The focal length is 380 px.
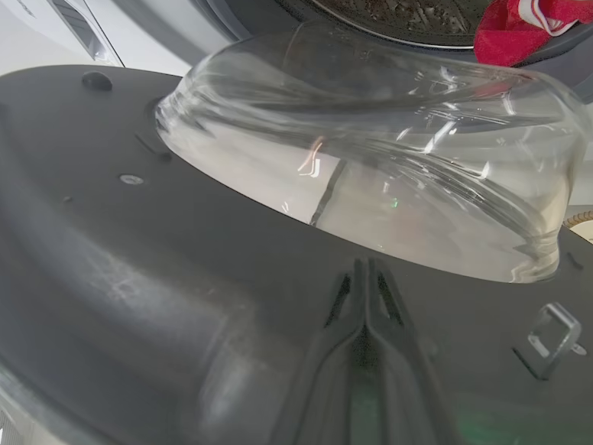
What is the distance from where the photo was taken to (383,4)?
397mm

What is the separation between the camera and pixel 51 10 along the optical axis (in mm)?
351

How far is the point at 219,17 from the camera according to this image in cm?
29.2

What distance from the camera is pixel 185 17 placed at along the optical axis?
30.9 centimetres

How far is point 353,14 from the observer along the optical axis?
1.236 feet
